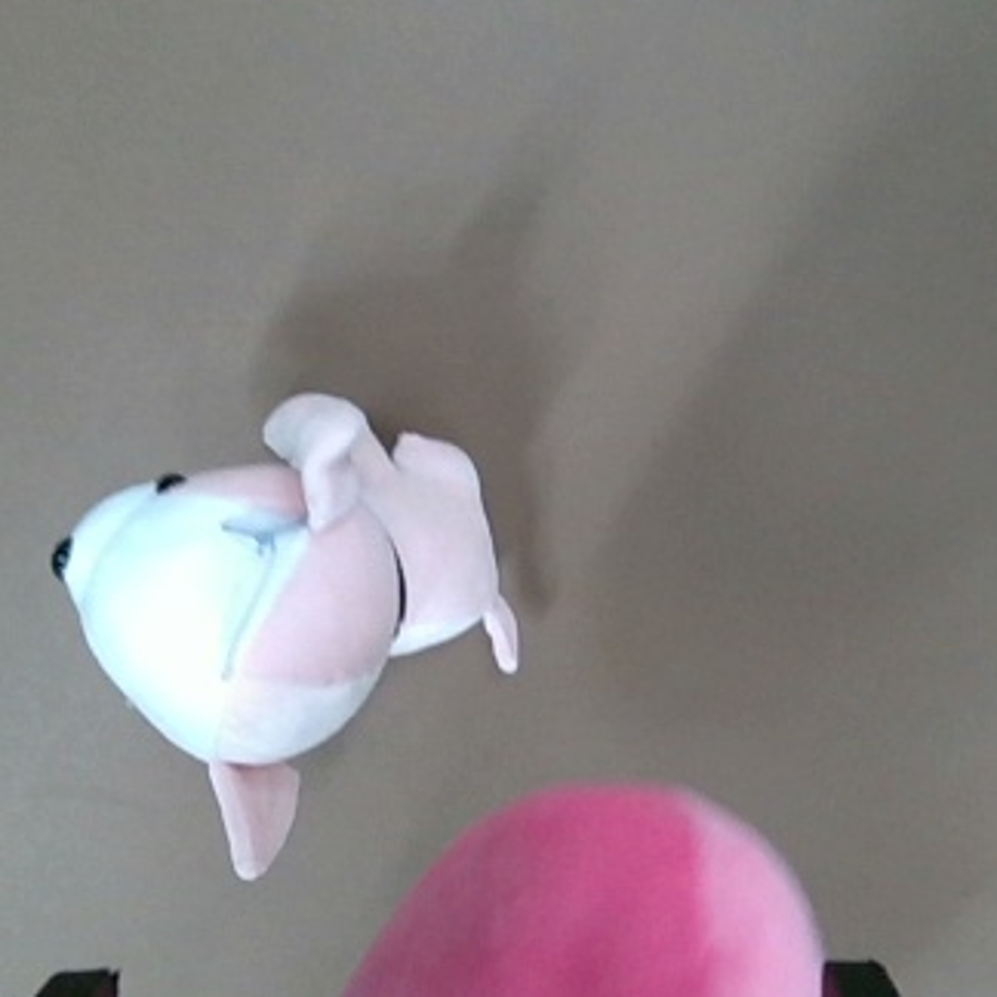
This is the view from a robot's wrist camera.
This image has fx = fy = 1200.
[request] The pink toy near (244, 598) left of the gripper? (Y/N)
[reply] Y
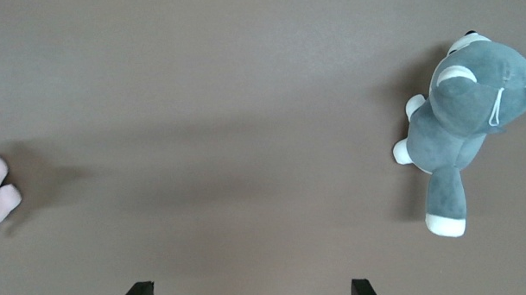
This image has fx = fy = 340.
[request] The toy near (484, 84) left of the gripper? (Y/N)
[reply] N
